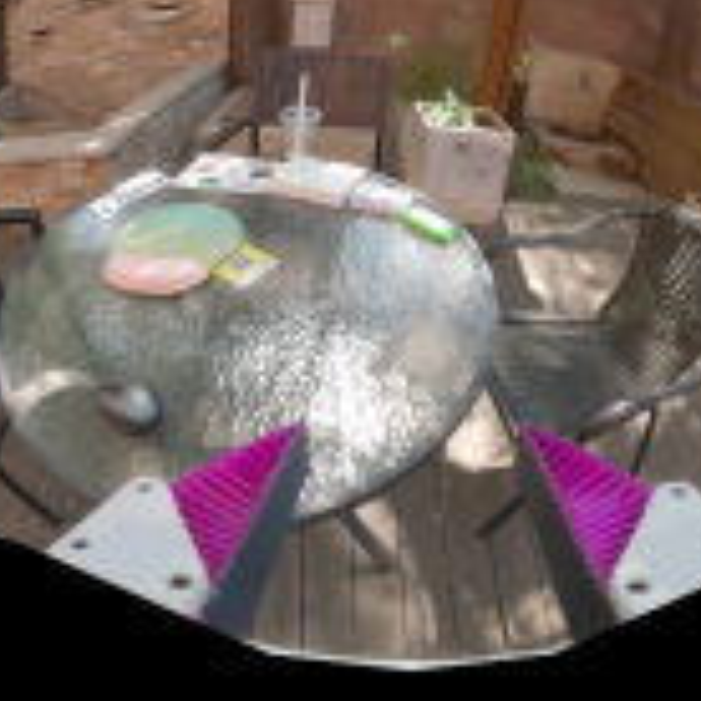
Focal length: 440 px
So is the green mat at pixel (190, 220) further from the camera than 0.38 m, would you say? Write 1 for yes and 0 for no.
1

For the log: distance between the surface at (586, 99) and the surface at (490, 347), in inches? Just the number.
141.4

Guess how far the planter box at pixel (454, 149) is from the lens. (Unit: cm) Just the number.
179.8

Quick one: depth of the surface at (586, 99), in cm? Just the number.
289.4

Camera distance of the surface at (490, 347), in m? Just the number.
0.545

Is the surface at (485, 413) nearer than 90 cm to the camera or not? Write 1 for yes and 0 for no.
0

